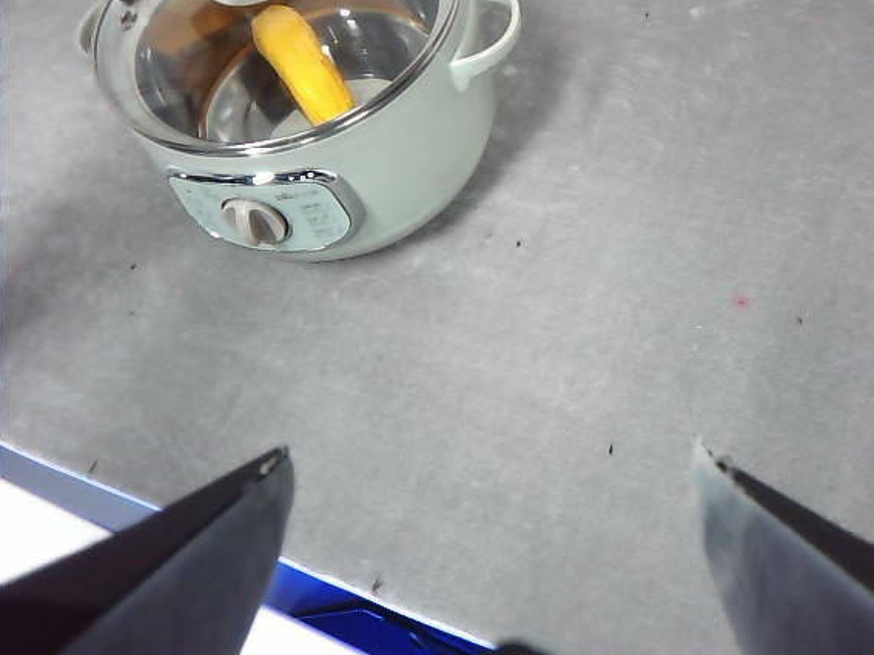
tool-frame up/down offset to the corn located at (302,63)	Up by 7.1 cm
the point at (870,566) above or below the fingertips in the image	Below
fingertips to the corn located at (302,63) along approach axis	40.9 cm
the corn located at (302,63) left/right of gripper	Left
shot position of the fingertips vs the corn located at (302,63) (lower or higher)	Lower
